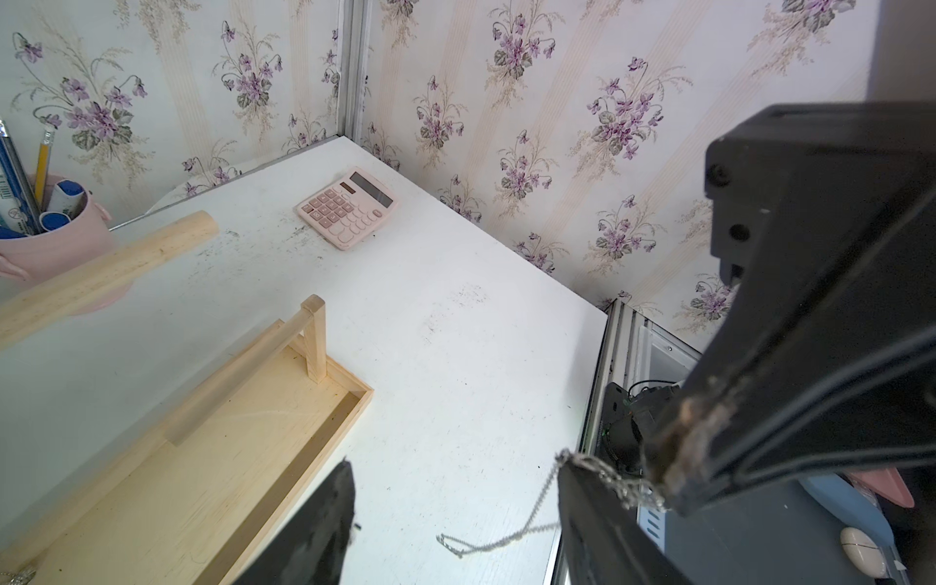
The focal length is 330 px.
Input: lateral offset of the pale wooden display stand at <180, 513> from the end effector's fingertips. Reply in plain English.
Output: 10.5 in to the left, more or less.
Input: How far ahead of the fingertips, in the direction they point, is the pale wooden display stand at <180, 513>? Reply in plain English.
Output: 4.9 in from the fingertips.
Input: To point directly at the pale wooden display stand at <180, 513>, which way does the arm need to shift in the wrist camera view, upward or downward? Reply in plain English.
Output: The answer is down.
